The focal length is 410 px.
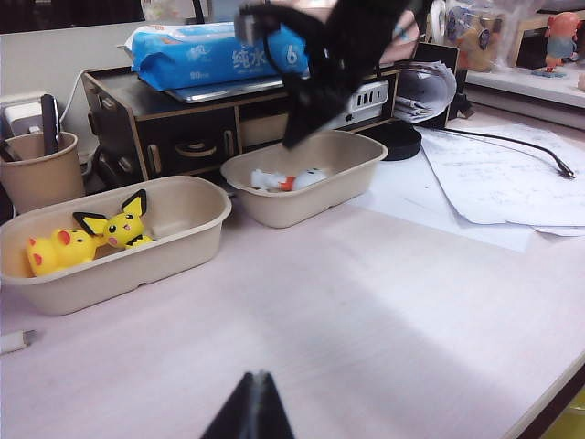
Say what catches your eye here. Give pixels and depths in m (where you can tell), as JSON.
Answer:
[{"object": "yellow duck-like doll", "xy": [52, 251], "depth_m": 0.334}, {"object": "yellow black-eared doll", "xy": [123, 228], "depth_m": 0.356}, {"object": "cable", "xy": [501, 138]}]

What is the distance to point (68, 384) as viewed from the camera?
26.5 cm

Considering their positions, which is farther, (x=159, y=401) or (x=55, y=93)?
(x=55, y=93)

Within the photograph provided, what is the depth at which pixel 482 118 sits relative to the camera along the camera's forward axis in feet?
2.287

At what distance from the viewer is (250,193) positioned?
39.0 cm

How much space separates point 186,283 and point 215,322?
0.056 metres

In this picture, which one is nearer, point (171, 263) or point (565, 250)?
point (171, 263)

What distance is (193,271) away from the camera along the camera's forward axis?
36.0 centimetres

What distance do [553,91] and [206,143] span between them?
1.771 feet

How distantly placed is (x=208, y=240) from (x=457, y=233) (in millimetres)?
236

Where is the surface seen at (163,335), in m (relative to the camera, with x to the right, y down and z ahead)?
(-0.098, 0.082, 0.299)

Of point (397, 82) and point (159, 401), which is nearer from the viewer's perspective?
point (159, 401)

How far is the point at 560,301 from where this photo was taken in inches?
12.59

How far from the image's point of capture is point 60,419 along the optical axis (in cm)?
24.4

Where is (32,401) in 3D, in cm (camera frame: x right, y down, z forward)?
(-16.4, 11.1, 25.4)

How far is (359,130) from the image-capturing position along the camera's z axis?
0.557m

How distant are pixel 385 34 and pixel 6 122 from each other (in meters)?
0.417

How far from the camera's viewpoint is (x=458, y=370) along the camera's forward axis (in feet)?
0.876
